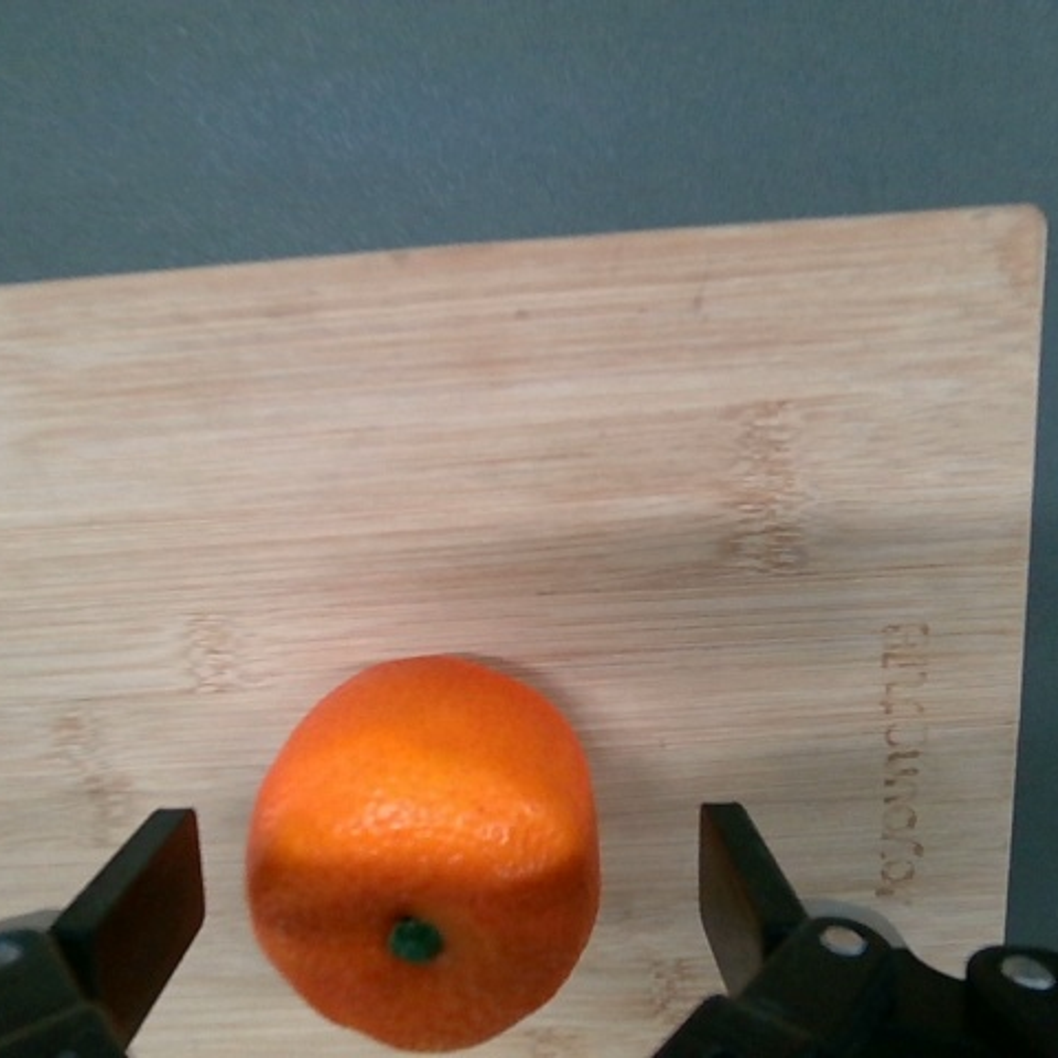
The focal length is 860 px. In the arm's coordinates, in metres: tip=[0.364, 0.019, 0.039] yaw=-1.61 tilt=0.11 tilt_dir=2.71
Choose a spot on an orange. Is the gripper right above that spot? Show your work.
Orange: at (424, 843)
Spot straight below the gripper: (453, 861)
Gap right in the image ≈ -0.002 m
Gap up in the image ≈ 0.017 m
Image right, in the arm's axes = (cos(yaw), sin(yaw)) = (cos(-1.61), sin(-1.61)) = (-0.039, -0.999)
Image up, in the arm's axes = (-sin(yaw), cos(yaw)) = (0.999, -0.039)
Move = gap right * image right + gap up * image up = -0.002 * (-0.039, -0.999) + 0.017 * (0.999, -0.039) = (0.017, 0.001) m
Target = tip + move = (0.364, 0.019) + (0.017, 0.001) = (0.381, 0.020) m
Length of the move = sqrt(0.017^2 + 0.001^2) = 0.017 m
Lined up (within 0.02 m)? 0.017 < 0.02, so yes
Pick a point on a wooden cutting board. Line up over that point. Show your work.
Wooden cutting board: at (699, 479)
Spot straight below the gripper: (453, 861)
Gap right in the image ≈ 0.051 m
Gap up in the image ≈ 0.070 m
Image right, in the arm's axes = (cos(yaw), sin(yaw)) = (cos(-1.61), sin(-1.61)) = (-0.039, -0.999)
Image up, in the arm's axes = (-sin(yaw), cos(yaw)) = (0.999, -0.039)
Move = gap right * image right + gap up * image up = 0.051 * (-0.039, -0.999) + 0.070 * (0.999, -0.039) = (0.068, -0.054) m
Target = tip + move = (0.364, 0.019) + (0.068, -0.054) = (0.432, -0.035) m
Length of the move = sqrt(0.068^2 + (-0.054)^2) = 0.087 m
Lined up to begin with (within 0.02 m)? 0.087 >= 0.02, so no
